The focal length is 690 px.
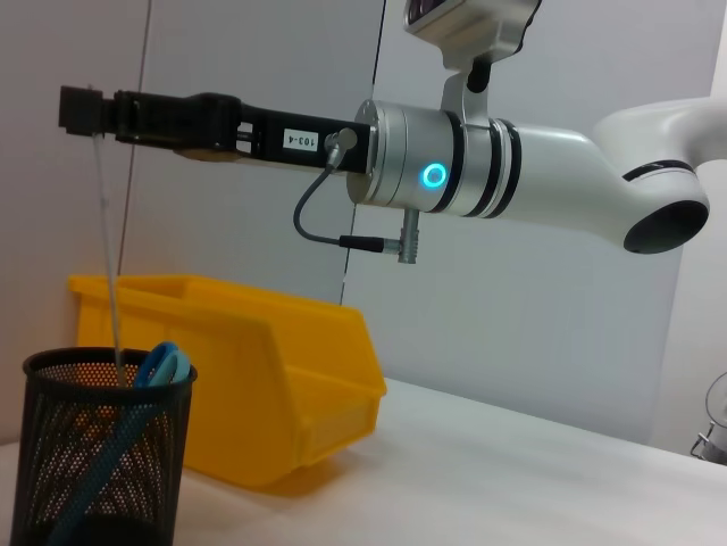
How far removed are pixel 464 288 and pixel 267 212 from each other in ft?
0.869

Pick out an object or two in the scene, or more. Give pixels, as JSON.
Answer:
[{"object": "thin clear ruler", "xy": [109, 249]}]

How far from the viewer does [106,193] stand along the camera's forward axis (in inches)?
21.10

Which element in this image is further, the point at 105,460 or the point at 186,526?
the point at 186,526

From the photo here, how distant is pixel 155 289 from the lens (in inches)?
23.14

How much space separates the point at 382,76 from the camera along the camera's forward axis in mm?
877

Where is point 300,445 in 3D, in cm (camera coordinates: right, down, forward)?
(-3.5, 10.9, 44.5)

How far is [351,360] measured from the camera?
1.829 ft

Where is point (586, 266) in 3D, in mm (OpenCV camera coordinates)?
(261, -10, 785)

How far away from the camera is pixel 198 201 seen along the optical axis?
630 mm

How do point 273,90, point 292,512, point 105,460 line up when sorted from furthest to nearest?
1. point 273,90
2. point 292,512
3. point 105,460

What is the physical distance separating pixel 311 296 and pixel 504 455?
1.019 ft

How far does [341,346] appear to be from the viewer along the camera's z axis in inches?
22.06

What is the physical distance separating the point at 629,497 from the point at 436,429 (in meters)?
0.184

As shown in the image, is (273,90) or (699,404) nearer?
(273,90)

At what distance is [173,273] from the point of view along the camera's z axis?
618 mm

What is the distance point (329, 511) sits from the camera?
45.8 centimetres

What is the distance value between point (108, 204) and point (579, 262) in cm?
51.2
